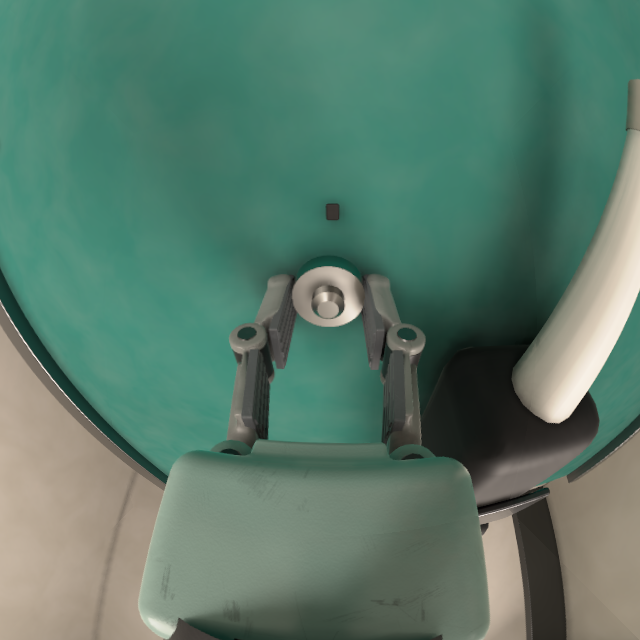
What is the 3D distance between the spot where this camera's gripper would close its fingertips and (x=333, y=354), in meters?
0.050

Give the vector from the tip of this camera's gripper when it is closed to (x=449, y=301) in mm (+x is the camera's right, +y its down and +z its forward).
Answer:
(70, -6, 11)

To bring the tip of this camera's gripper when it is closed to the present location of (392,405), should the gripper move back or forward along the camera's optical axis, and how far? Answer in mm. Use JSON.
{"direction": "back", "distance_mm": 56}

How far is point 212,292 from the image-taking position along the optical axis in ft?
0.494

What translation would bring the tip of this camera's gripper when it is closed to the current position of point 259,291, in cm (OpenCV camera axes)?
(-3.8, -1.1, 1.3)

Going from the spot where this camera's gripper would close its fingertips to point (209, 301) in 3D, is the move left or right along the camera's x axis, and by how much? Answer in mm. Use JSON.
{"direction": "left", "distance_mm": 70}

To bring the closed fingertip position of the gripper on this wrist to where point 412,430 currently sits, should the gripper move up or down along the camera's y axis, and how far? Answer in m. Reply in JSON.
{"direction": "down", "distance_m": 0.039}

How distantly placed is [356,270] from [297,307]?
3.5 centimetres

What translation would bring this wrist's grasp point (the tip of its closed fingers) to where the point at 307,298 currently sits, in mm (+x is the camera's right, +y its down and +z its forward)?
(-10, -5, 0)

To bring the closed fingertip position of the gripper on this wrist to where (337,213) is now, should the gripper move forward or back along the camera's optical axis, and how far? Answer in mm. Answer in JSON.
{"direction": "back", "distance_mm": 19}

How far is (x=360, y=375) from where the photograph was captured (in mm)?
190

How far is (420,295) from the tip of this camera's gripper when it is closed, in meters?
0.053

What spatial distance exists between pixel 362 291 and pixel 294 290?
3.3 cm

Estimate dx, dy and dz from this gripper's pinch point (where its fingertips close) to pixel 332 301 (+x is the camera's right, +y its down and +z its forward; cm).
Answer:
(0.2, -0.3, -1.1)

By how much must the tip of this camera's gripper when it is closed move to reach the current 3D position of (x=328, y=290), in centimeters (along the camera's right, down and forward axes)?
(0.0, -0.8, -0.9)

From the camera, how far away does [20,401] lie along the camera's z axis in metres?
0.692

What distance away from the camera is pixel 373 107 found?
0.088 metres

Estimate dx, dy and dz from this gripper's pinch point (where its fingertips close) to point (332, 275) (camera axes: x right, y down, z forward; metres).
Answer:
(0.002, -0.016, -0.009)

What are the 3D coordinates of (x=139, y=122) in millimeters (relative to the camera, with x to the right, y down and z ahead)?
(-86, -94, 88)

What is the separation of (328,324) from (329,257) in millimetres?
36
